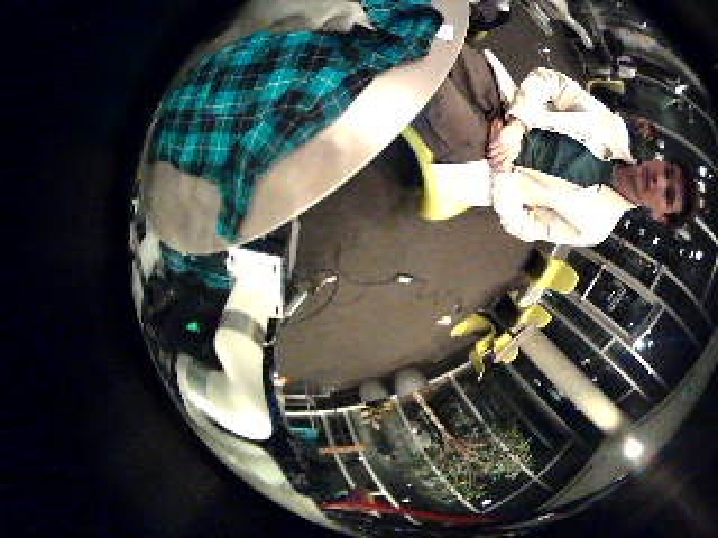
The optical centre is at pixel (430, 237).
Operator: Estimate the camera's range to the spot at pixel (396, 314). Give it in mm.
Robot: 1572 millimeters.
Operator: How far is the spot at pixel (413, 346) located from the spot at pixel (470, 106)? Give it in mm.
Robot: 2532 millimeters.
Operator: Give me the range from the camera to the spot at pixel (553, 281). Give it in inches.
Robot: 87 inches.
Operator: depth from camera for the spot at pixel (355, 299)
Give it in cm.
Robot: 127 centimeters.
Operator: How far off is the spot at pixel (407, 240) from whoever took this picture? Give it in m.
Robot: 1.24 meters.
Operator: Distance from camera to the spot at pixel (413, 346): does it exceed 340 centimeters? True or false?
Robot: False.
